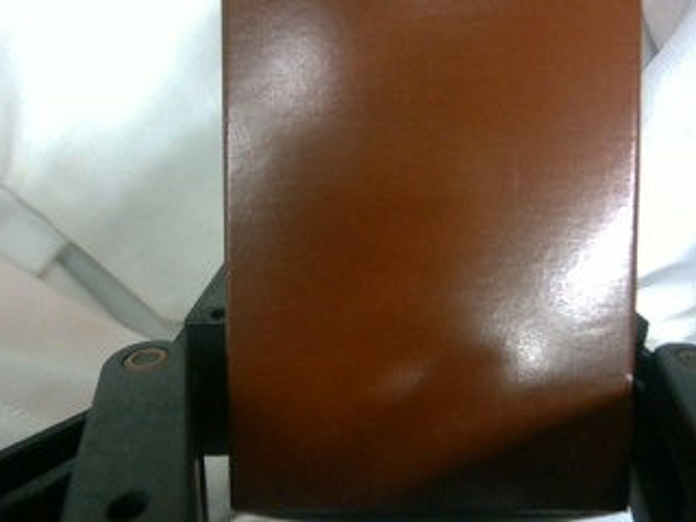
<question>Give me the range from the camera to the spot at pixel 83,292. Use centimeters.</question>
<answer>16.3 centimeters</answer>
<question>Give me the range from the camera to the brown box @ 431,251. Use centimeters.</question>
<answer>7.0 centimeters</answer>
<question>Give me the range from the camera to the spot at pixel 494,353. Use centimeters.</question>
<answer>7.0 centimeters</answer>
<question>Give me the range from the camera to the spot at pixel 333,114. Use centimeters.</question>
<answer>6.9 centimeters</answer>
